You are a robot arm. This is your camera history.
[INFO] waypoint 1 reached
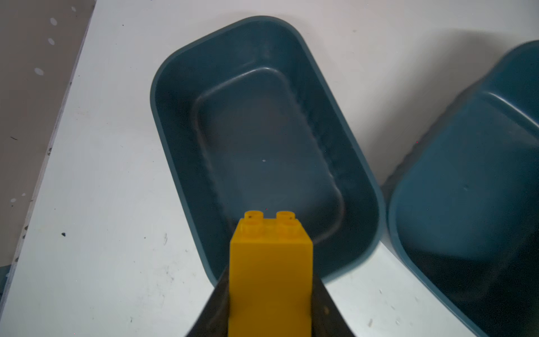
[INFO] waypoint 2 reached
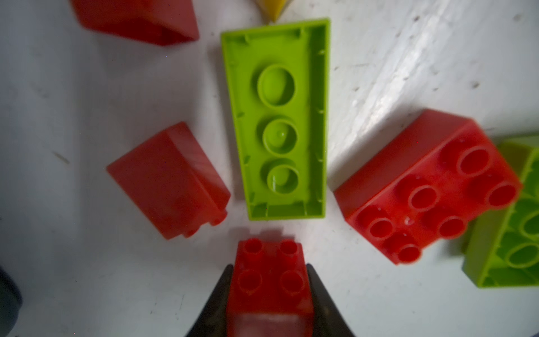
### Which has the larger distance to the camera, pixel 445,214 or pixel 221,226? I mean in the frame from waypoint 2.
pixel 221,226

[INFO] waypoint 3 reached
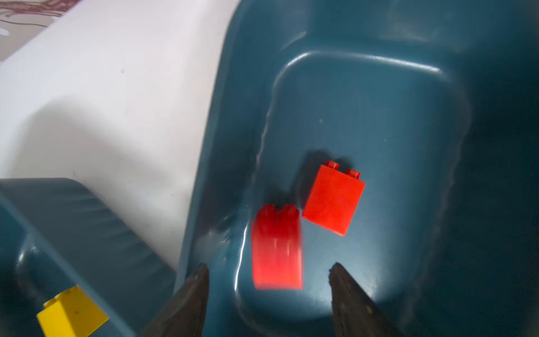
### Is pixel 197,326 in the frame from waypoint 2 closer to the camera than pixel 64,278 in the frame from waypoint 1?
Yes

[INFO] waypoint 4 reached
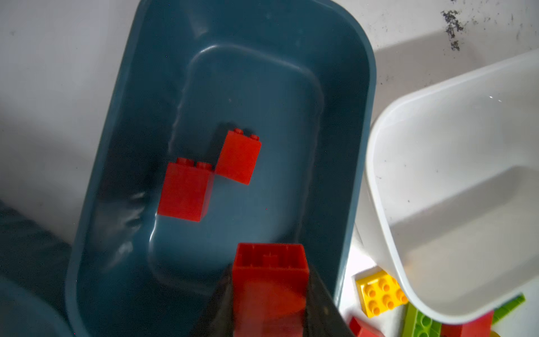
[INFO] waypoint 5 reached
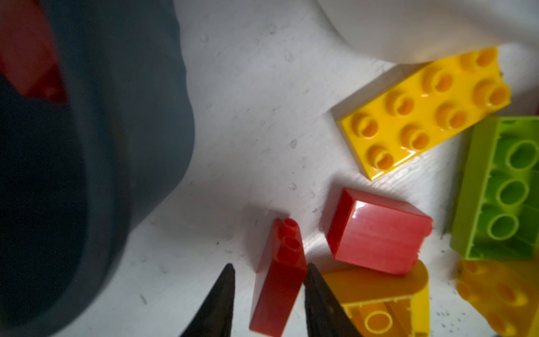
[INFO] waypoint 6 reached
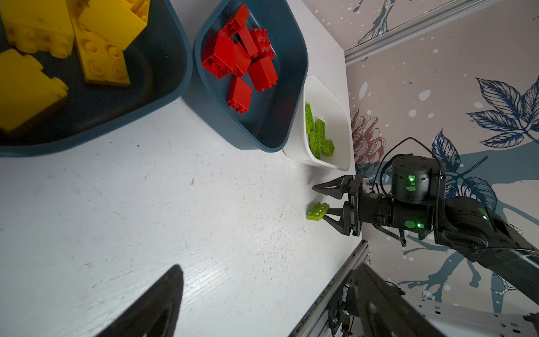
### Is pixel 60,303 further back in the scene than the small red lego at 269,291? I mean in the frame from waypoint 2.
Yes

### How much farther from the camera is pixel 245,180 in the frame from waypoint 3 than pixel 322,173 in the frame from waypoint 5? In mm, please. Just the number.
49

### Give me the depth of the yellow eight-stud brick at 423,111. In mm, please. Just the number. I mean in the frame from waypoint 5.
82

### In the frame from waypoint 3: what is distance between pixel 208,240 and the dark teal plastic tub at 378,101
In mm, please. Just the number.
147

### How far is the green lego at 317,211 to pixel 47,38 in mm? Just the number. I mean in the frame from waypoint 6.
452

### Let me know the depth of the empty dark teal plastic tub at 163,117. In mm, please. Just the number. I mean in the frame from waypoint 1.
190

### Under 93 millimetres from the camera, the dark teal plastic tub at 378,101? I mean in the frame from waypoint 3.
No

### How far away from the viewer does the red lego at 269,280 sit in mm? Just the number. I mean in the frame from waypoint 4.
78

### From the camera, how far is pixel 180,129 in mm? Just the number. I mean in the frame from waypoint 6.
229

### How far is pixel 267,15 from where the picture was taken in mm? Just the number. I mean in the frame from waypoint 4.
151

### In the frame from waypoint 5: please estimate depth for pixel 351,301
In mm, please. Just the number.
93

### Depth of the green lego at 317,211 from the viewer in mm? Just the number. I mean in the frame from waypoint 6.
442

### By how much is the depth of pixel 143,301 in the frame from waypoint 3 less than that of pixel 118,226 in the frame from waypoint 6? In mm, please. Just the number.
47

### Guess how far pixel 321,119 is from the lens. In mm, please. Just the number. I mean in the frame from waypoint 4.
191

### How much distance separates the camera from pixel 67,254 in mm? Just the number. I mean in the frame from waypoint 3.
123

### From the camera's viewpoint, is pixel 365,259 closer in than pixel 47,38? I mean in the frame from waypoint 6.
No

